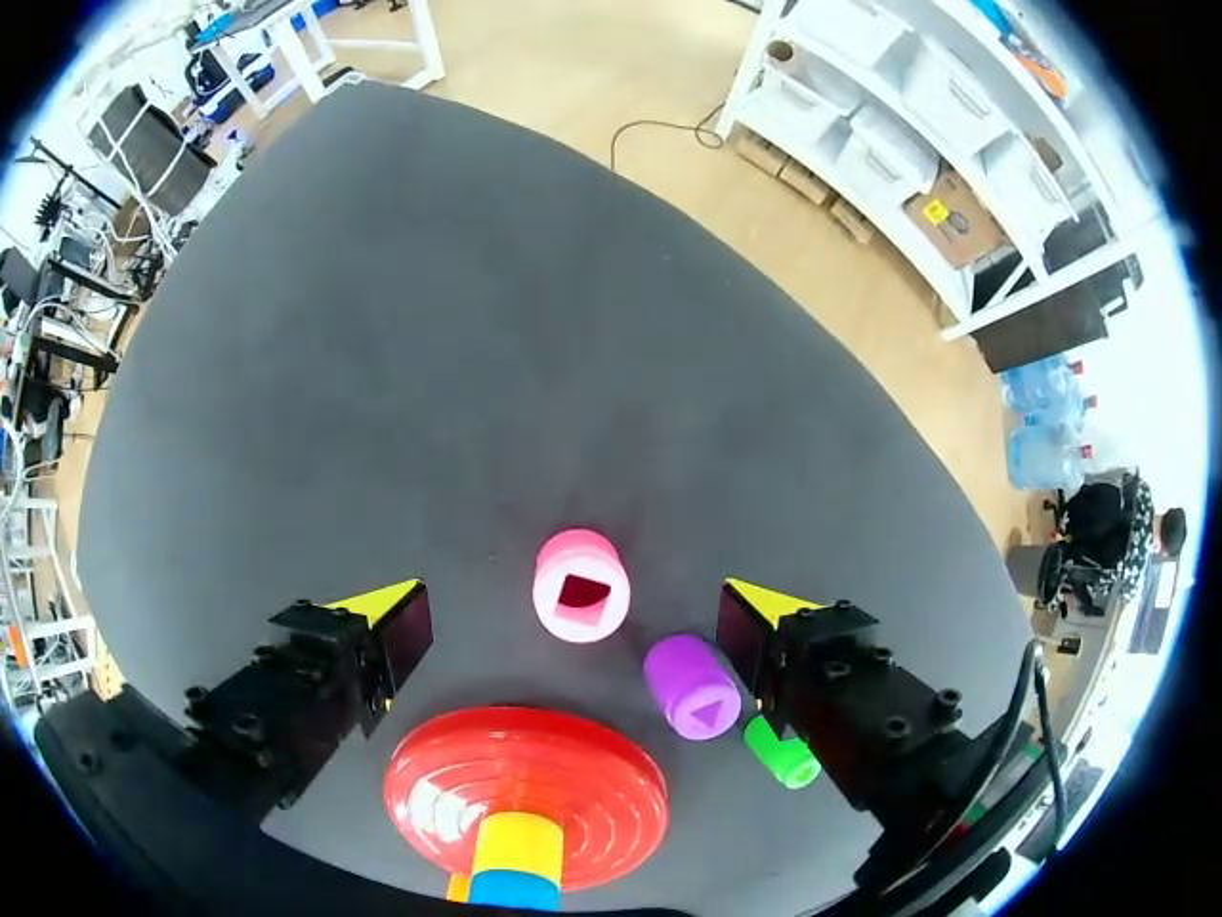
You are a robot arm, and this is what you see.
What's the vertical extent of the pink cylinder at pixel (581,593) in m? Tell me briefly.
I'd say 0.054 m.
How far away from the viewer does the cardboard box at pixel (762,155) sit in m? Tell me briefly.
0.983 m, roughly.
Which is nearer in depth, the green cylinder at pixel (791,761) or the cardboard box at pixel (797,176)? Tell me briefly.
Looks like the green cylinder.
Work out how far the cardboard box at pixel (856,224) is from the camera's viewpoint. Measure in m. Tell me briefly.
0.946 m or so.
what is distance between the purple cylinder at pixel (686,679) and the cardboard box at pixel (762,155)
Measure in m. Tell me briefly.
1.449 m or so.
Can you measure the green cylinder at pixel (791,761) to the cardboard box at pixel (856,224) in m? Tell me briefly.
Roughly 1.417 m.
